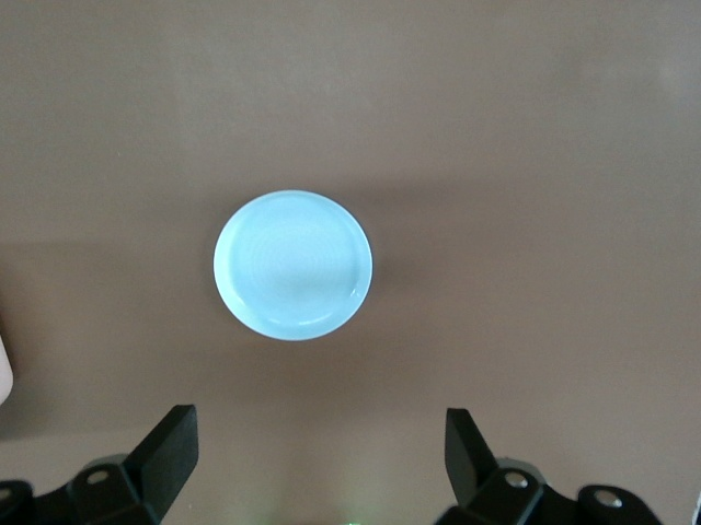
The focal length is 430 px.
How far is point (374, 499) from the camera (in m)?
0.640
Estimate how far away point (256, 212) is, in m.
0.490
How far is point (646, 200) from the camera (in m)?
0.541
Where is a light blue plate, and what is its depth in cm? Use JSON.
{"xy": [292, 257], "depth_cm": 51.1}
